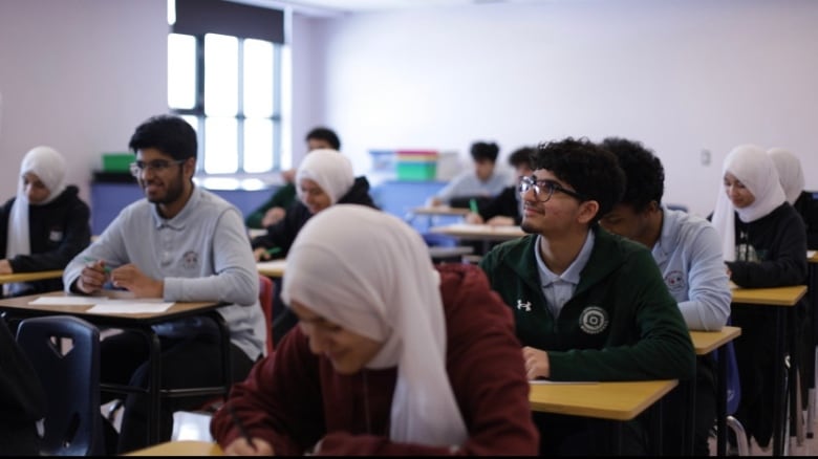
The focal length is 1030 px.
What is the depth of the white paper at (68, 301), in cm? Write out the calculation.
Edges: (32, 300), (107, 300)
Real span: about 26.6 cm
Apparent span = 107 - 32 = 75 px
Depth = focal length * real span / apparent span = 1030 * 26.6 / 75 = 365.3 cm
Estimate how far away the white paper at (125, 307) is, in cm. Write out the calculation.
Edges: (90, 307), (171, 306)
Real span: about 26.8 cm
Apparent span = sqrt((171 - 90)^2 + (307 - 306)^2) = 81 px
Depth = focal length * real span / apparent span = 1030 * 26.8 / 81 = 340.8 cm
